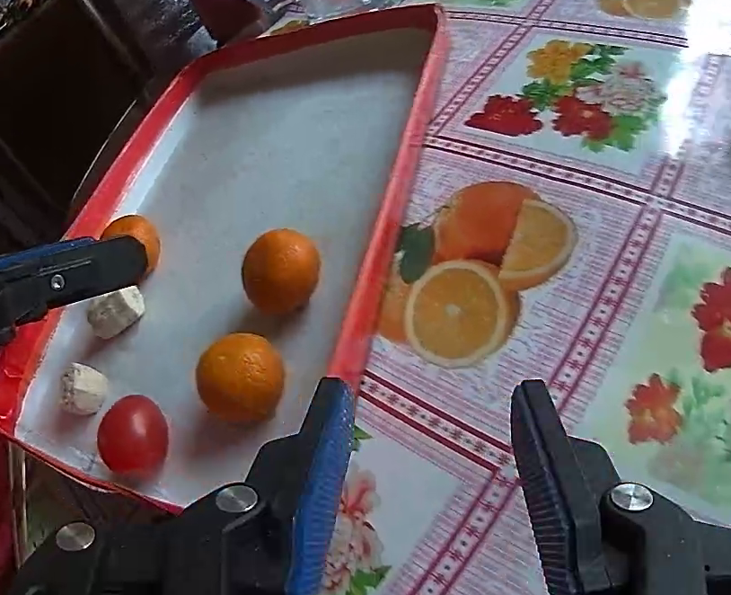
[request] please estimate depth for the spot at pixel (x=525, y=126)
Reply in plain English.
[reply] The distance from the camera to the spot at pixel (x=525, y=126) is 25.7 cm.
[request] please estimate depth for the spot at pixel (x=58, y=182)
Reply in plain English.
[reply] The distance from the camera to the spot at pixel (x=58, y=182) is 116.8 cm.
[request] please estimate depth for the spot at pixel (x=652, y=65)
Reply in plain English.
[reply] The distance from the camera to the spot at pixel (x=652, y=65) is 24.8 cm.
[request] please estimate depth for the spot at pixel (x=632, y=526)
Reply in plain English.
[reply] The distance from the camera to the spot at pixel (x=632, y=526) is 7.0 cm.
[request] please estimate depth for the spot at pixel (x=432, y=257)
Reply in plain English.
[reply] The distance from the camera to the spot at pixel (x=432, y=257) is 23.2 cm.
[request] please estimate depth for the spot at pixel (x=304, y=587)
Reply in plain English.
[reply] The distance from the camera to the spot at pixel (x=304, y=587) is 7.3 cm.
